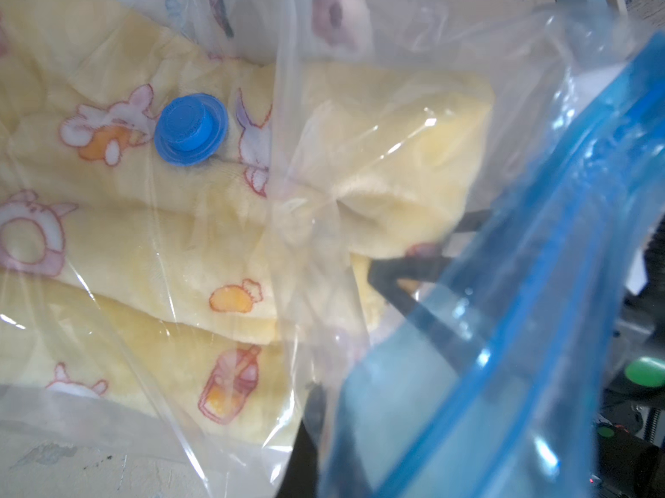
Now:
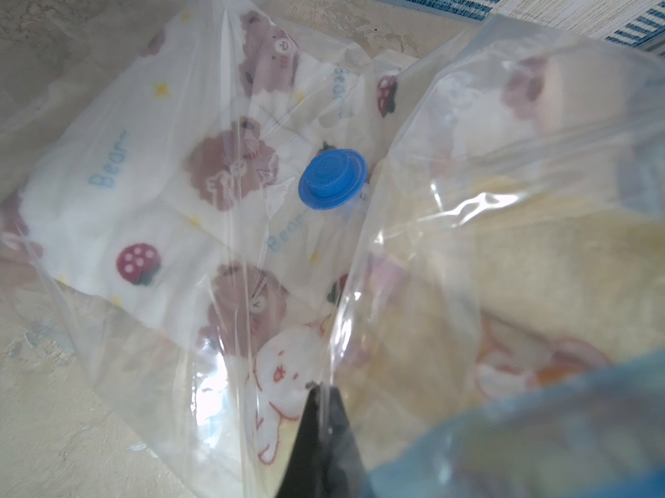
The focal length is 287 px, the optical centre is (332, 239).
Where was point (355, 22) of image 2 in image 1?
out of view
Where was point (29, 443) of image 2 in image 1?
out of view
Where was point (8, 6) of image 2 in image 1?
out of view
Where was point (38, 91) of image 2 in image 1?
out of view
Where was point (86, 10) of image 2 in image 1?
out of view
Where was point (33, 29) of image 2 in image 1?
out of view
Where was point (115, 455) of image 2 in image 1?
out of view
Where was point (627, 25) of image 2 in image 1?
out of view
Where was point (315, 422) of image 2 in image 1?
on the gripper
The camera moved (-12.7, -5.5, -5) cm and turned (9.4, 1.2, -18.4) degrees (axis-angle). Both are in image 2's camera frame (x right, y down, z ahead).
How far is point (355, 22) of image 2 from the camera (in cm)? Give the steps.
Same point in image 1: out of view, so can't triangulate
Estimated depth ~ 35.8 cm
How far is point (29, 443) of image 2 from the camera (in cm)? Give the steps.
Same point in image 1: out of view, so can't triangulate
Estimated depth ~ 22.5 cm
